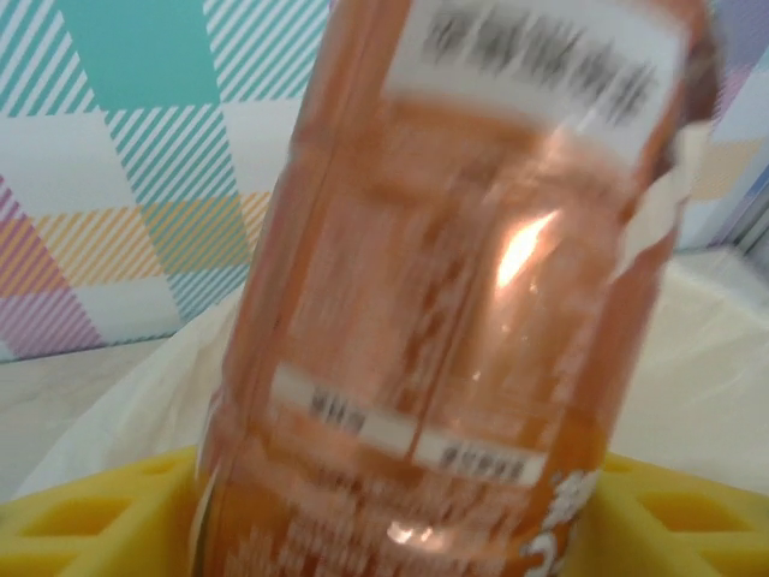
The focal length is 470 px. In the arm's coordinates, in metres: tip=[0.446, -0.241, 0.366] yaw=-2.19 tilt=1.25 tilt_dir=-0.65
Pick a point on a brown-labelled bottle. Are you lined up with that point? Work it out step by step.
Brown-labelled bottle: at (457, 313)
Spot straight below the gripper: (381, 468)
Error right in the image ≈ 0.005 m
Error up in the image ≈ -0.003 m
Image right, in the arm's axes = (cos(yaw), sin(yaw)) = (cos(-2.19), sin(-2.19)) = (-0.580, -0.814)
Image up, in the arm's axes = (-sin(yaw), cos(yaw)) = (0.814, -0.580)
Move = error right × image right + error up × image up = 0.005 × (-0.580, -0.814) + (-0.003) × (0.814, -0.580) = (-0.005, -0.002) m
Target = tip + move = (0.446, -0.241) + (-0.005, -0.002) = (0.441, -0.243) m
Length of the move = √((-0.005)² + (-0.002)²) = 0.005 m
Lined up (within 0.02 m)? 0.005 < 0.02, so yes
